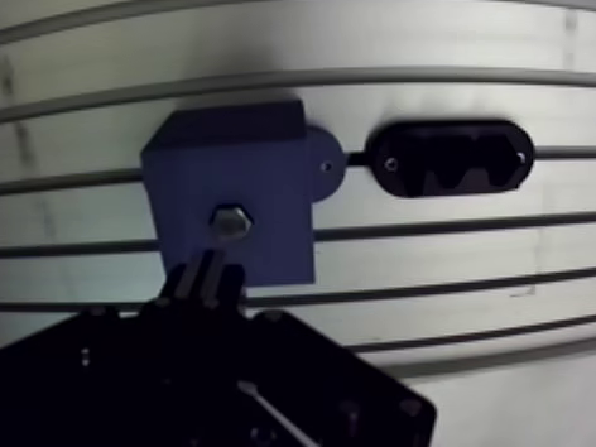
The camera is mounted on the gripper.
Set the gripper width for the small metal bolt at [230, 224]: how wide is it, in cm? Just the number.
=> 2.0
